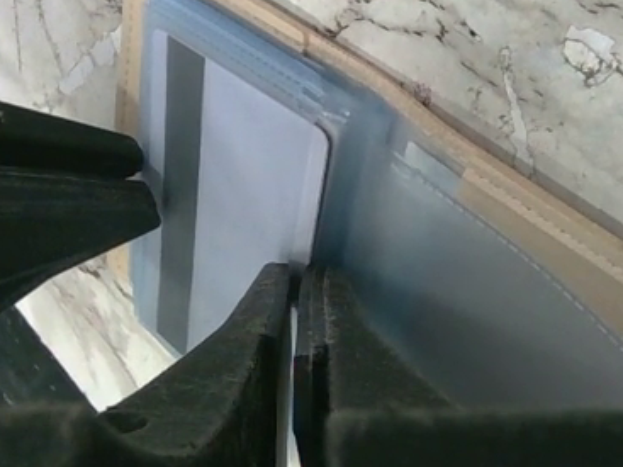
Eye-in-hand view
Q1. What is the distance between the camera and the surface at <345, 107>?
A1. 13.5 centimetres

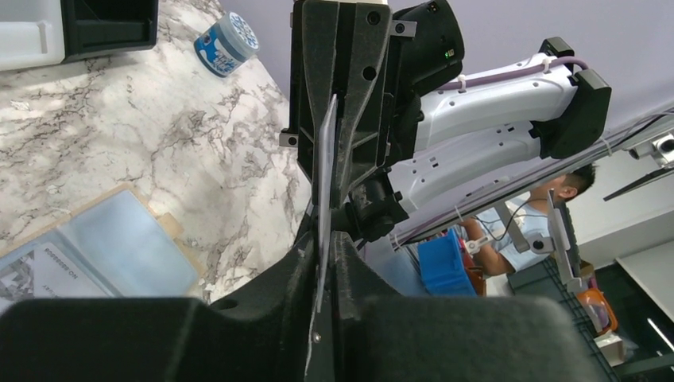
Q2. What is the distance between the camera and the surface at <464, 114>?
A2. 36.1 centimetres

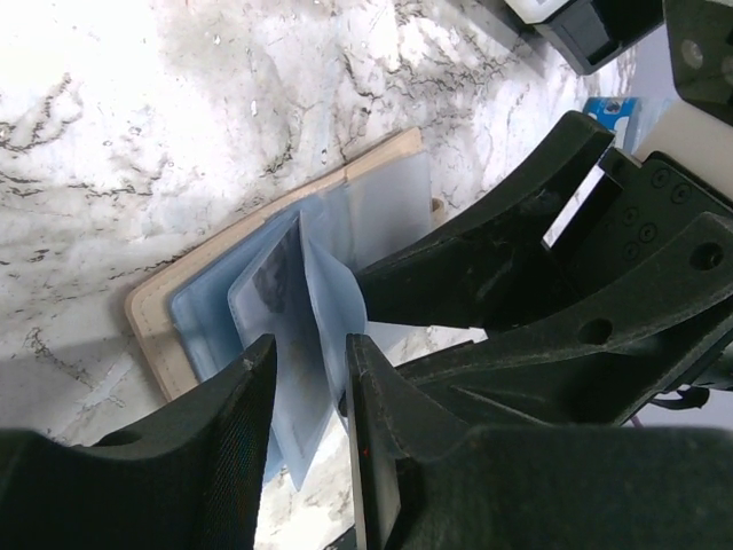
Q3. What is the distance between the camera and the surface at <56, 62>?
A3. 11.1 centimetres

